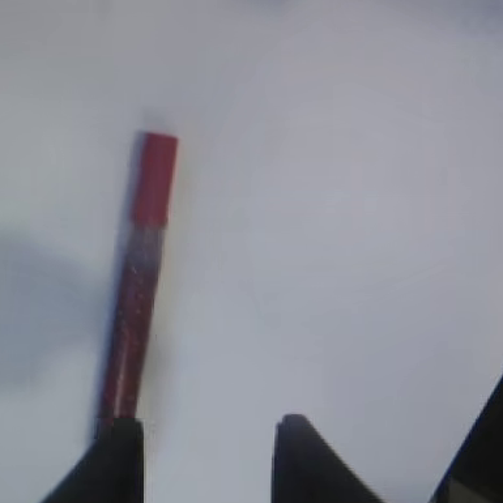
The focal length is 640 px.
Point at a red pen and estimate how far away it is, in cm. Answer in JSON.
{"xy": [149, 214], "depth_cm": 21.5}
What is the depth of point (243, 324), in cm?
24.1
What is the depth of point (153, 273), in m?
0.221
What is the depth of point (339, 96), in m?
0.224
